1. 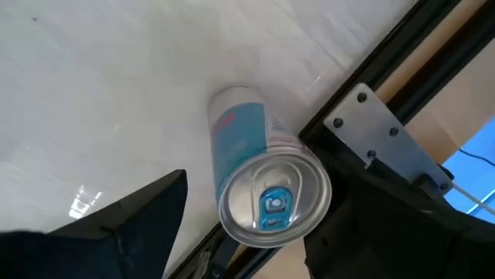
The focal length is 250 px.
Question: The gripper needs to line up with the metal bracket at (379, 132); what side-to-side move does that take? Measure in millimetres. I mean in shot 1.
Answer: right 116

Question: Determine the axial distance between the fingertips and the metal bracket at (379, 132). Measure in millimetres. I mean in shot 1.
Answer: 131

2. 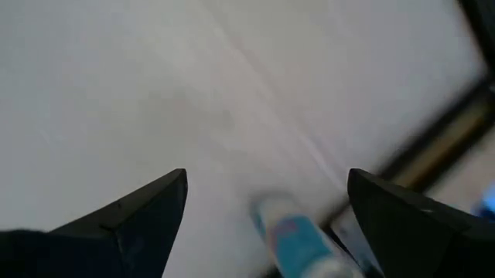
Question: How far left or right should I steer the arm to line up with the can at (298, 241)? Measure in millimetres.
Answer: right 34

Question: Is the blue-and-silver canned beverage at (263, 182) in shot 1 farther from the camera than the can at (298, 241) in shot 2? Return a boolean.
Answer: False

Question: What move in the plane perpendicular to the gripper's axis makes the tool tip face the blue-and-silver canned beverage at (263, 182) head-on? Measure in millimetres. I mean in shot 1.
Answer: left 2, down 9

